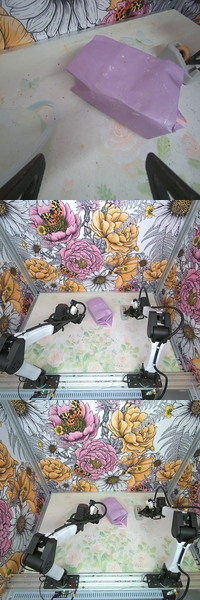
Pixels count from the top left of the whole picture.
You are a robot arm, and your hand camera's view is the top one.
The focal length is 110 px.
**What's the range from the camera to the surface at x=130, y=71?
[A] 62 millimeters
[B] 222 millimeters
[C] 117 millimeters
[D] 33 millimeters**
B

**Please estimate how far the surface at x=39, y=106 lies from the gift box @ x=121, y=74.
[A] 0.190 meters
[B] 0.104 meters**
A

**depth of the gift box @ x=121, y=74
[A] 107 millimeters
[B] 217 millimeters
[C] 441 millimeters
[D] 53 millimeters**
B

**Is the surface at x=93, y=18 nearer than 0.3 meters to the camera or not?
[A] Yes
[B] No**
B

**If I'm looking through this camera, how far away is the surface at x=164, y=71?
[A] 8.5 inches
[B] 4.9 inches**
A

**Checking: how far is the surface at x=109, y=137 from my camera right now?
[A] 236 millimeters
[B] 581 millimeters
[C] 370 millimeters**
A

